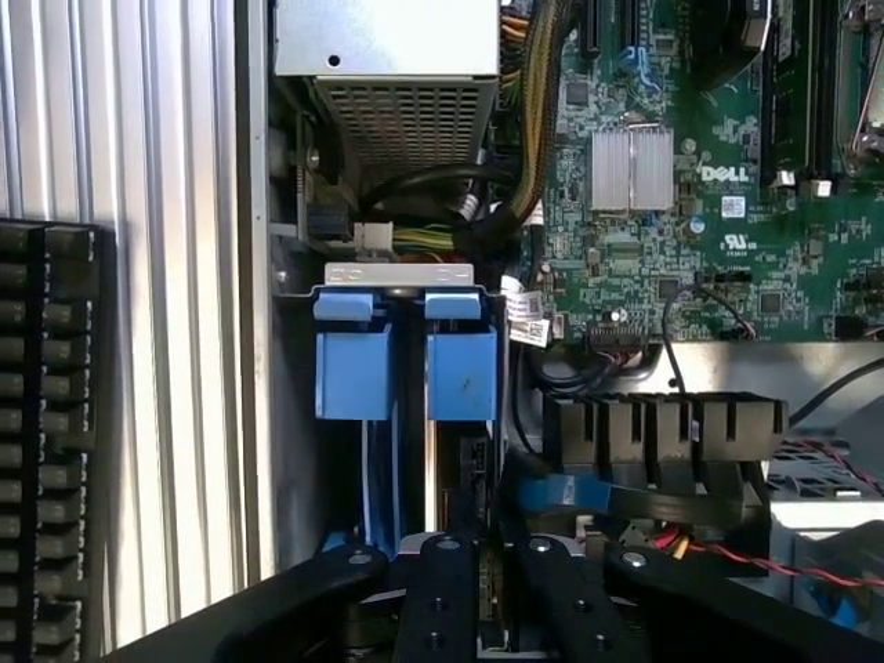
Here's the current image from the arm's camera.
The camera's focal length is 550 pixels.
Suppose I mirror this picture across its horizontal axis. Would the heatsink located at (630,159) then appear on the right or left?
Answer: right
If the image were cropped to keep only x < width / 2, would the heatsink be cut out?
Answer: yes
